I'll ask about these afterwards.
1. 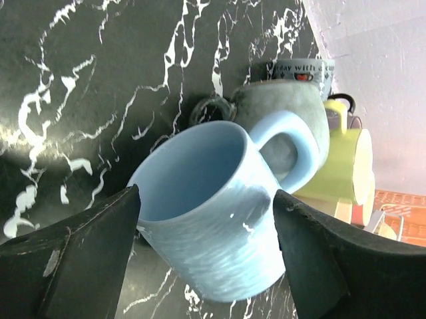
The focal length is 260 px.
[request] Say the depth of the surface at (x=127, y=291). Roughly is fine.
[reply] 8 inches
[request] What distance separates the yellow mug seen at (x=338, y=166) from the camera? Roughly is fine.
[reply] 10 inches
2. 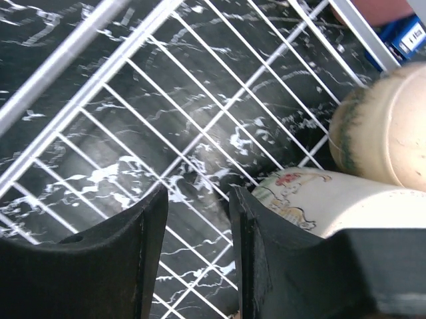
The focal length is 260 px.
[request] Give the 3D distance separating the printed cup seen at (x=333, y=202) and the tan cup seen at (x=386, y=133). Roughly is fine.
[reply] 3 inches
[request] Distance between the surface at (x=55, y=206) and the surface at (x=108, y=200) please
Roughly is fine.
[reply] 2 inches
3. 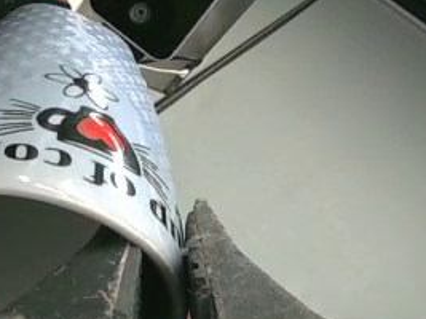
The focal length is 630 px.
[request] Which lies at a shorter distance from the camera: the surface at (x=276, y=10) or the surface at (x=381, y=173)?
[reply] The surface at (x=381, y=173)
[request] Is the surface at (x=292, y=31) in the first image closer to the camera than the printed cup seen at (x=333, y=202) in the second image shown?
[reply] Nope
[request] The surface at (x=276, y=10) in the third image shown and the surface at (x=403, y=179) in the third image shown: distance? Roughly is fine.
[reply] 35 inches
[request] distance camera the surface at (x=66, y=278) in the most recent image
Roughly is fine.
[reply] 3 inches
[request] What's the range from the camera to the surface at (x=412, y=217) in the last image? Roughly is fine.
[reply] 83 inches
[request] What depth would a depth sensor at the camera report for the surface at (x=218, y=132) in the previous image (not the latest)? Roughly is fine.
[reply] 10 inches
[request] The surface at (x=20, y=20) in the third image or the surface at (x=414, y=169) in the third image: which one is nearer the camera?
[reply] The surface at (x=20, y=20) in the third image
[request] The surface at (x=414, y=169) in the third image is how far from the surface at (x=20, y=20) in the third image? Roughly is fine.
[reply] 86 inches
